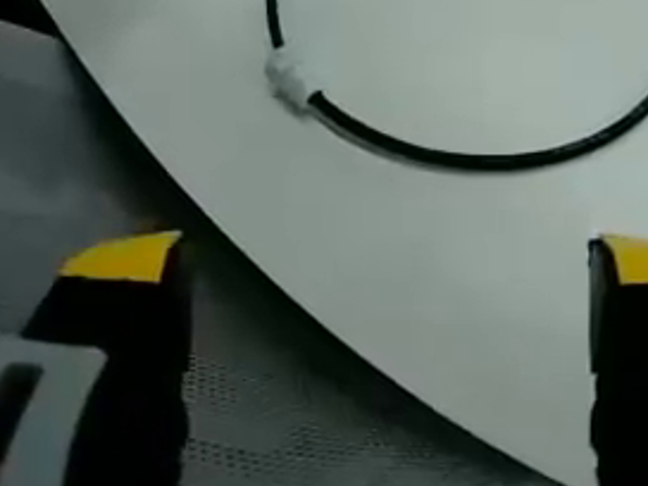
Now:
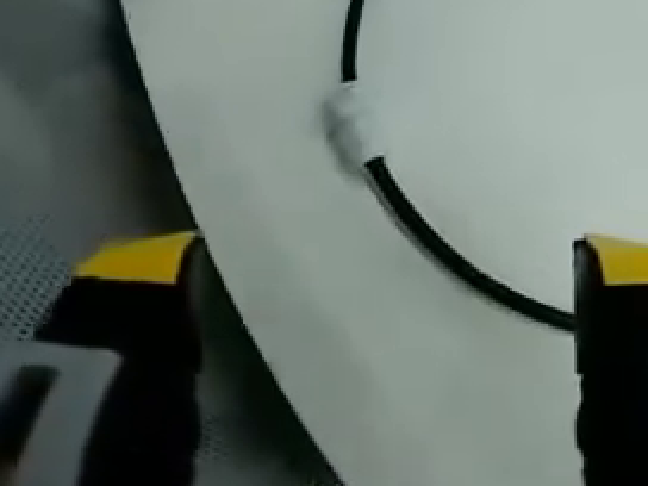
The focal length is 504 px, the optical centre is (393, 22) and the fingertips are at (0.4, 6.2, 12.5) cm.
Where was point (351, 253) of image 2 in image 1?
[318, 171]
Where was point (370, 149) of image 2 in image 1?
[309, 88]
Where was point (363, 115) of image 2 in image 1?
[297, 65]
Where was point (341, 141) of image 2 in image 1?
[286, 91]
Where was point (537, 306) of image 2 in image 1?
[488, 159]
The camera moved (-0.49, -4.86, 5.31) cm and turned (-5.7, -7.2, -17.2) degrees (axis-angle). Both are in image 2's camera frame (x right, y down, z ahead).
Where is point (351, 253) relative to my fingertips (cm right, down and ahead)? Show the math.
Same point in image 1: (318, 171)
Lens distortion: too large to triangulate
Estimated depth ≈ 17.5 cm
Right of the camera ≈ -1.6 cm
Down from the camera ≈ 8.7 cm
Offset = (right, down, depth) - fingertips = (-1.6, 8.7, 17.5) - (0.4, 6.2, 12.5) = (-2.0, 2.5, 5.0) cm
Between the fingers? no
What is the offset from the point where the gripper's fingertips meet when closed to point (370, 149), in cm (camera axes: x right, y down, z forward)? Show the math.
Same point in image 1: (309, 88)
Lens distortion: small
With the camera's turn undone = (309, 88) rotated by (5.7, 7.2, 17.2) degrees = (365, 20)
Disparity in y = 20 - 149 = -129 px
Pixels from centre = 20 - 22 = -2 px
Depth = (focal length * move down - pixels from centre * move ahead) / disparity = (504 * (-4.86) - (-2) * 5.31) / (-129) = (-2449.44 - (-10.62)) / (-129) = -2438.82 / (-129) = 18.9 cm
Right of the camera = (x - centre x) * depth / focal length = (370 - 393) * 18.9 / 504 = -0.9 cm
Down from the camera = (y - centre y) * depth / focal length = (149 - 22) * 18.9 / 504 = 4.8 cm
Offset = (right, down, depth) - fingertips = (-0.9, 4.8, 18.9) - (0.4, 6.2, 12.5) = (-1.3, -1.4, 6.4) cm
Between the fingers? no
